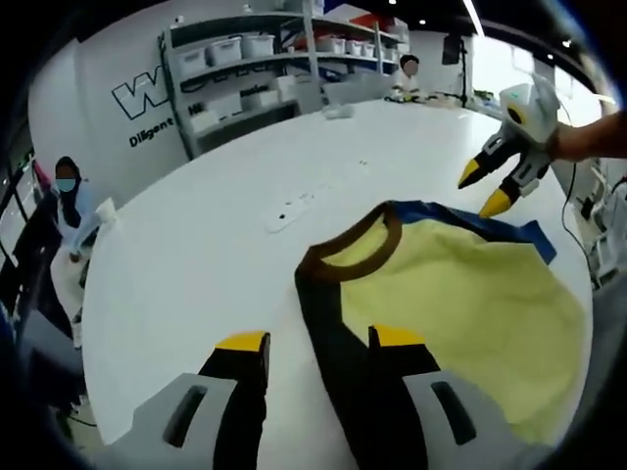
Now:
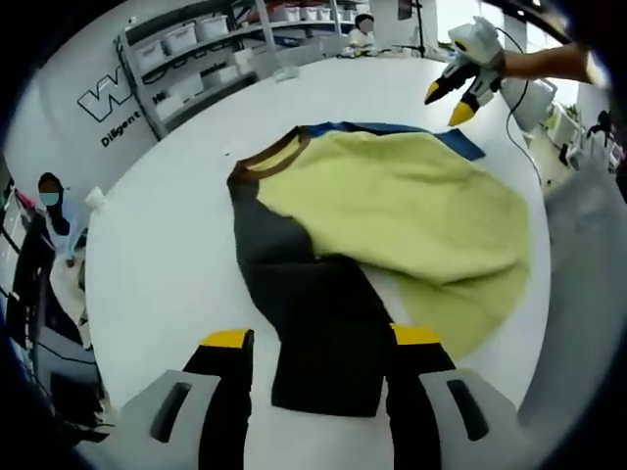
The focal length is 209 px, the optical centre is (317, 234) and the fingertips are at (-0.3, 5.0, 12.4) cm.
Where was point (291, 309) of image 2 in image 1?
out of view
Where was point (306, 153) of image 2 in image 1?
[400, 250]
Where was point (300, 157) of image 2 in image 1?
[394, 255]
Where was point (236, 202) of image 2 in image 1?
[311, 319]
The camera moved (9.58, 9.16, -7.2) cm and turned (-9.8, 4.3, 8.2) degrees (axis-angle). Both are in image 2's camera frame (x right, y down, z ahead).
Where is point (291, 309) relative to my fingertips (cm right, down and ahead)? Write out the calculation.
In image 1: out of view, so can't triangulate
Estimated depth ≈ 15.5 cm
Right of the camera ≈ -2.1 cm
Down from the camera ≈ 5.9 cm
From the fingertips = (right, down, depth) - fingertips = (-2.1, 5.9, 15.5) - (-0.3, 5.0, 12.4) = (-1.8, 0.9, 3.1) cm
If I closed now, would that point be between the fingertips? no
